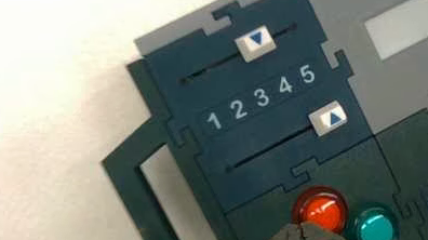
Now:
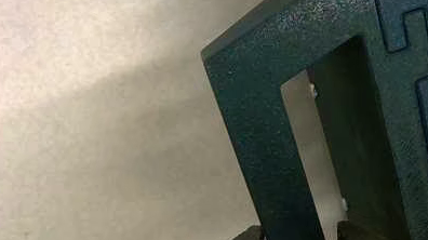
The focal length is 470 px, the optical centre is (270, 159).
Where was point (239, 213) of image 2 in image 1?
hidden
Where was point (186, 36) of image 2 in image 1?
hidden
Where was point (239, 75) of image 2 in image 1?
moved
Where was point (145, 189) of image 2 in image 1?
hidden
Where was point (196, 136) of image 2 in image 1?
hidden
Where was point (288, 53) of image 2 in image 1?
moved
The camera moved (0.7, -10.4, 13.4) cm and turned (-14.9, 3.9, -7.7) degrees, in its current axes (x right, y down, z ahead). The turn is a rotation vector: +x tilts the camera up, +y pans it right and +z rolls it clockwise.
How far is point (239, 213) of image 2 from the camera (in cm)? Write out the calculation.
In image 1: hidden, so can't triangulate
Depth by eye ≈ 21.6 cm
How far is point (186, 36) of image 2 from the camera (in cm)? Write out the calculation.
In image 1: hidden, so can't triangulate
Depth by eye ≈ 18.7 cm
